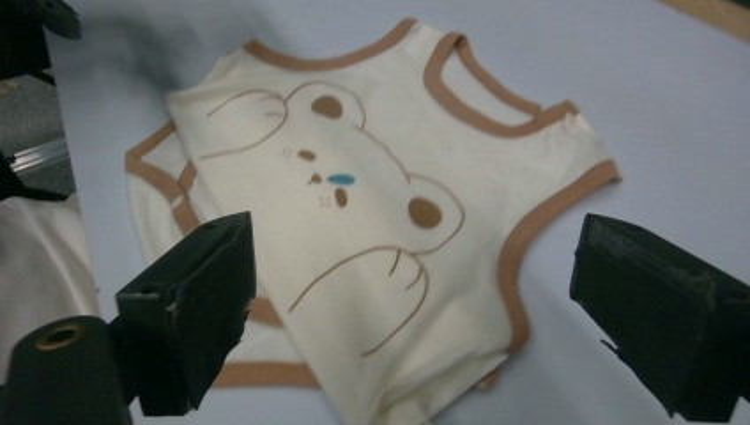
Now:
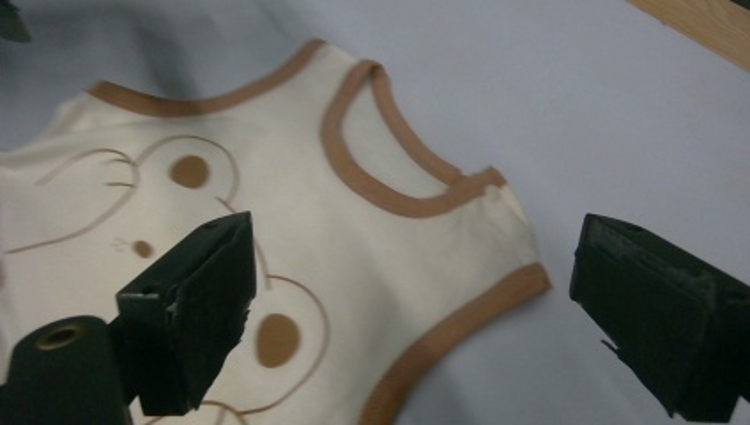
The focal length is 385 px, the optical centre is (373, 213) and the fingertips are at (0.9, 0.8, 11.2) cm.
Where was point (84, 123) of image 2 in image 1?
[238, 71]
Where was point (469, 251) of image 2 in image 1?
[557, 157]
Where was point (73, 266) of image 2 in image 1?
[253, 168]
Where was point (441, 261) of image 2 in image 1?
[536, 164]
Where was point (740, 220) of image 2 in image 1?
out of view
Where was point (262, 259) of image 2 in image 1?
[399, 163]
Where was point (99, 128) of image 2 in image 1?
[252, 75]
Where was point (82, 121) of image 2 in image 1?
[236, 69]
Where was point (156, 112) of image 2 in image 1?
[293, 66]
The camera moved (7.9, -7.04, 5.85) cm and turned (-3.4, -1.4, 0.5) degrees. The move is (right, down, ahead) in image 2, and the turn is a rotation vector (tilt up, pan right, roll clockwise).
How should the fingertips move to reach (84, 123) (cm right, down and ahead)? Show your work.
Same point in image 1: (238, 71)
Lens distortion: small
Corrected for the turn = (238, 71) rotated by (3.4, 1.4, -0.5) degrees = (244, 47)
Disparity in x = 244 - 84 = 160 px
Pixels from centre = 244 - 373 = -129 px
Depth = (focal length · move right - pixels from centre · move ahead) / disparity = (385 · 7.9 - (-129) · 5.85) / 160 = (3041.5 - (-754.65)) / 160 = 3796.15 / 160 = 23.7 cm
Right of the camera ≈ -18.0 cm
Down from the camera ≈ -5.6 cm
Offset = (right, down, depth) - fingertips = (-18.0, -5.6, 23.7) - (0.9, 0.8, 11.2) = (-18.9, -6.4, 12.5) cm
Between the fingers? no
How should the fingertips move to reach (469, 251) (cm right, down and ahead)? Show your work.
Same point in image 1: (557, 157)
Lens distortion: small
Corrected for the turn = (557, 157) rotated by (3.4, 1.4, -0.5) degrees = (570, 131)
Disparity in y = 131 - 251 = -120 px
Pixels from centre = 131 - 213 = -82 px
Depth = (focal length · move down - pixels from centre · move ahead) / disparity = (385 · (-7.04) - (-82) · 5.85) / (-120) = (-2710.4 - (-479.7)) / (-120) = -2230.7 / (-120) = 18.6 cm
Right of the camera = (x - centre x) · depth / focal length = (469 - 373) · 18.6 / 385 = 4.6 cm
Down from the camera = (y - centre y) · depth / focal length = (251 - 213) · 18.6 / 385 = 1.8 cm
Offset = (right, down, depth) - fingertips = (4.6, 1.8, 18.6) - (0.9, 0.8, 11.2) = (3.7, 1.0, 7.4) cm
Between the fingers? no
